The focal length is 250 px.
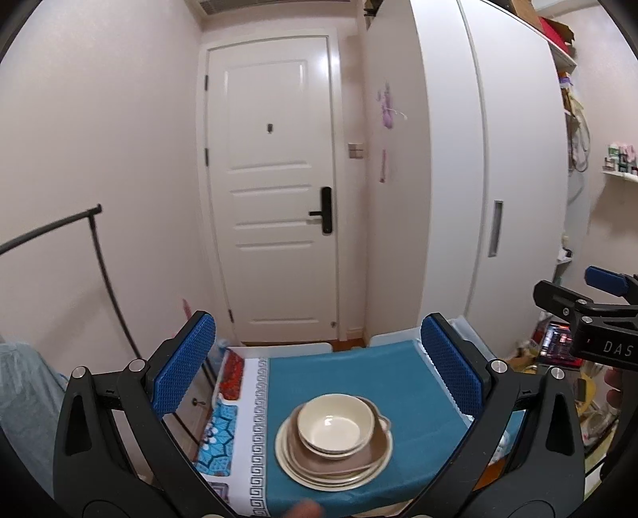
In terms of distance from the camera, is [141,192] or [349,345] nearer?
[141,192]

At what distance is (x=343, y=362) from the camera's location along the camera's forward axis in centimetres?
48.8

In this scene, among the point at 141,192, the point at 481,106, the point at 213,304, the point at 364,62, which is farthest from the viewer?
the point at 213,304

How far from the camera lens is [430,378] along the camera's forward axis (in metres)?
0.41

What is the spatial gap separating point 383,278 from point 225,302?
0.91m

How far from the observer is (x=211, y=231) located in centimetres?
123.0

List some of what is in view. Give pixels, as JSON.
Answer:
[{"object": "stacked dishes", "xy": [333, 438]}]

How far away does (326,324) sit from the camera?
147.4 centimetres

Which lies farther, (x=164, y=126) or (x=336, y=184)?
(x=336, y=184)

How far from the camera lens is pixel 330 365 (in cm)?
48.2

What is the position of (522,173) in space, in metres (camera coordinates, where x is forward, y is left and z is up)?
(0.586, -0.691, 0.242)

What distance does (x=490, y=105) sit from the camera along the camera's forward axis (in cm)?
52.5

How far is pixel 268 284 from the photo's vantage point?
1.36 meters

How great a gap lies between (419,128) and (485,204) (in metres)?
0.30

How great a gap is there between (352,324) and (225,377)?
46.08 inches

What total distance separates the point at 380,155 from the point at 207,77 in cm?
101.6

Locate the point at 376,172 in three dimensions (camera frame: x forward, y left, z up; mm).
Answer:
(1069, -268, 334)

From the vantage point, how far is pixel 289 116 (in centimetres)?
112.7
